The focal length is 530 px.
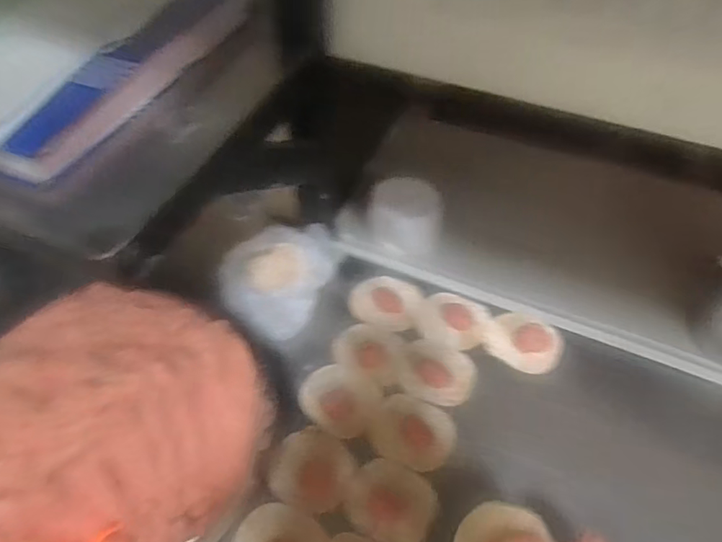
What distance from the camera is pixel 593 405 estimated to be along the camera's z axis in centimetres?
57.0

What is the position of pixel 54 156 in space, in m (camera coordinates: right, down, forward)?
(-0.209, -0.078, 0.362)

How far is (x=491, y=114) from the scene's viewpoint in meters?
0.941

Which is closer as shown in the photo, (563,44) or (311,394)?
(563,44)

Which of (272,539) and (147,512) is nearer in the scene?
(147,512)

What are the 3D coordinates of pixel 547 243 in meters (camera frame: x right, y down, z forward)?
(0.345, -0.051, 0.978)

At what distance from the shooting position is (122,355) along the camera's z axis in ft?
1.377

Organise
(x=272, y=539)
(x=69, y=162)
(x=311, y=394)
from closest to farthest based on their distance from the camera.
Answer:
(x=69, y=162) → (x=272, y=539) → (x=311, y=394)

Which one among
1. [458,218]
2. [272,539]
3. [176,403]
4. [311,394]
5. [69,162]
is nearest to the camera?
[69,162]

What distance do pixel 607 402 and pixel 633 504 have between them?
0.101 metres

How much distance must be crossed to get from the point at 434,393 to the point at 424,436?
5.0cm

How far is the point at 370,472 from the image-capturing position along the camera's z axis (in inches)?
20.43

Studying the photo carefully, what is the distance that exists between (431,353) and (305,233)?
20.8 cm

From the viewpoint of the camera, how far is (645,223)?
909mm

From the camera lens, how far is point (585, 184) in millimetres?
933

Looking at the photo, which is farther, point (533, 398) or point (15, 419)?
point (533, 398)

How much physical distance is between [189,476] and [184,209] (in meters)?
0.215

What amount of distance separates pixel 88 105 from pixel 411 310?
0.403 metres

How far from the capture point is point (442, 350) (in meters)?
0.617

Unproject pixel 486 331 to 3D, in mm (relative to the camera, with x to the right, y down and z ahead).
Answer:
(148, 71, 629)

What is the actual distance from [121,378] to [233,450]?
114mm

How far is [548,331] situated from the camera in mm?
623

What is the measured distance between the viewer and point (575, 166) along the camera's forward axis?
36.66 inches
